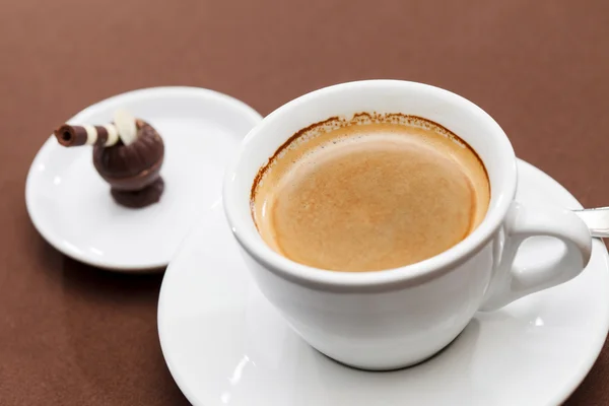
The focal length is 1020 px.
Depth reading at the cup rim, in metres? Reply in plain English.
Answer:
I'd say 0.26 m.
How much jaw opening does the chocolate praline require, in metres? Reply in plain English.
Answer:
0.04 m
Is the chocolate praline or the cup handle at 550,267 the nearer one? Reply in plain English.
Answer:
The cup handle is closer to the camera.
